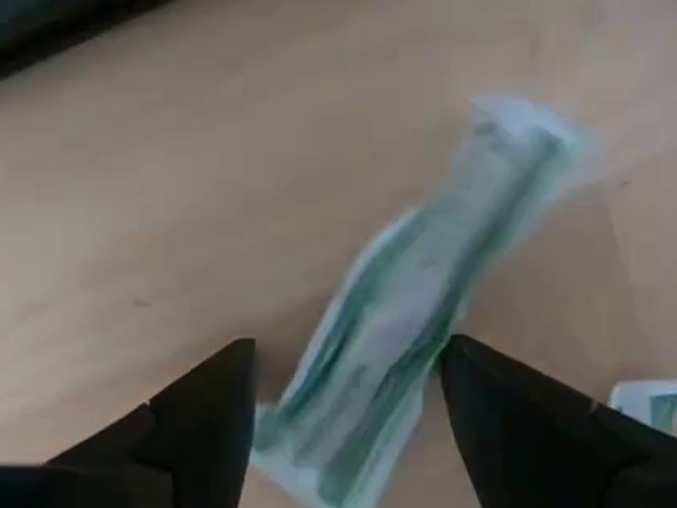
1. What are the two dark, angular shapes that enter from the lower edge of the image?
They are the fingers of a gripper.
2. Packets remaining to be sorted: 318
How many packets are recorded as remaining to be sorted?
There are 318 packets remaining to be sorted.
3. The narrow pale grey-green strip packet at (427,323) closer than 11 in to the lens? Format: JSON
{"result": true}
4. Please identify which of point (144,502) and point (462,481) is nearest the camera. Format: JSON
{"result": "point (144,502)"}
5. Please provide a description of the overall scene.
A long, crinkled green-and-white strip lies diagonally on a light brown, wood-like surface, with its lower end between two black gripper fingers. Part of a white-and-green item appears at the right edge, and something dark occupies the upper left corner. The image is somewhat blurred.
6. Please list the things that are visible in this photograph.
Crinkled green-and-white strip, black gripper fingers, light brown surface, partial white-and-green item, dark edge.
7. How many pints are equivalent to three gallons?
Three gallons are equivalent to 24 pints.
